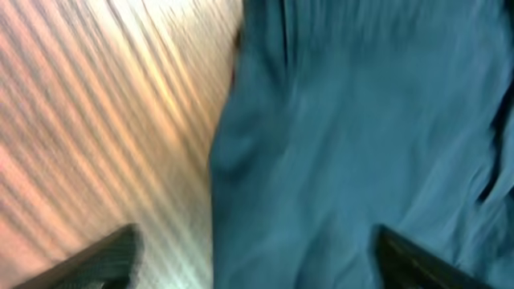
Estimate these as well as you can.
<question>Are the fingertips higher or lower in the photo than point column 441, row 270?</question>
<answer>Higher.</answer>
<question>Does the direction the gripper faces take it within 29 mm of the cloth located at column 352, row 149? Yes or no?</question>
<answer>No.</answer>
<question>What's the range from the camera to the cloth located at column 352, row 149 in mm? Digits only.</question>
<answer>158</answer>
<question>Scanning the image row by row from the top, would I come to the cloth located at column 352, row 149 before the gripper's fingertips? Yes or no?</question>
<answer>Yes.</answer>
